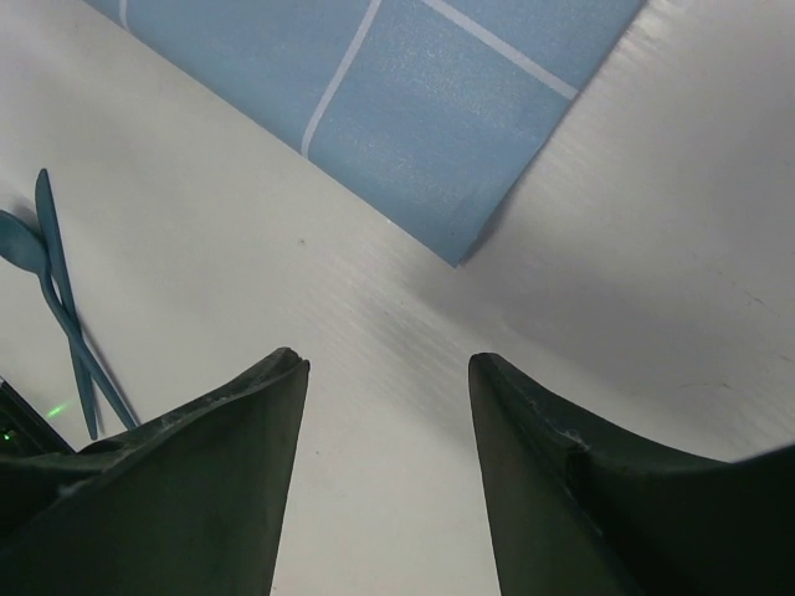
**Distance from the end of the fingers to the spoon near column 22, row 248, please.
(A) 0.262 m
(B) 0.553 m**
A

